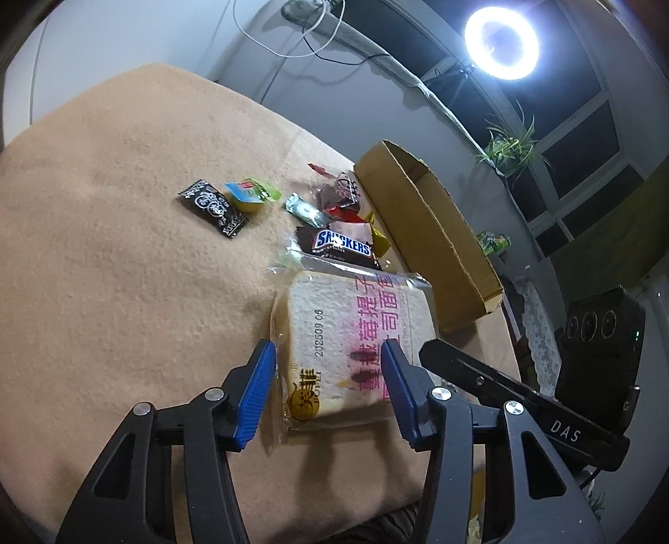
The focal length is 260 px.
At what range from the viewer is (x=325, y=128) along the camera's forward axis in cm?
66.7

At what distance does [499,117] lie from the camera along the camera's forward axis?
1120 millimetres

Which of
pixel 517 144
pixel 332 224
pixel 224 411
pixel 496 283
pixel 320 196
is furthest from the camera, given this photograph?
pixel 517 144

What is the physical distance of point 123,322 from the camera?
0.312 feet

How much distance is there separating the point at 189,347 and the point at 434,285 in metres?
0.25

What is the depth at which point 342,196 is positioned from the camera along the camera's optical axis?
0.23 meters

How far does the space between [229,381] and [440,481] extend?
0.07 metres

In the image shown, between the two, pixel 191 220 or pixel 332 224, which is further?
pixel 332 224

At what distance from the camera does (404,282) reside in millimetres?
154

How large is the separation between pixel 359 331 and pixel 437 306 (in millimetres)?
181

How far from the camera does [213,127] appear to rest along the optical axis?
0.667 ft

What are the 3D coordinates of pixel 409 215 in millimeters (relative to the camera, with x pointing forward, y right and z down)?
(280, 91, -71)

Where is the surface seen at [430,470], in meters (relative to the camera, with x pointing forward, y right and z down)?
(0.050, 0.026, 0.051)

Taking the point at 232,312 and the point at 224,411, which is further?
the point at 232,312

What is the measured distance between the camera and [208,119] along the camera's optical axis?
0.673 feet

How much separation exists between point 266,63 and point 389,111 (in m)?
0.38

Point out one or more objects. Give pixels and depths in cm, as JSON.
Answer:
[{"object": "wrapped bread slice", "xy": [356, 335], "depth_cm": 12.4}]

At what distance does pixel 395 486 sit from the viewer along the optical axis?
0.453ft
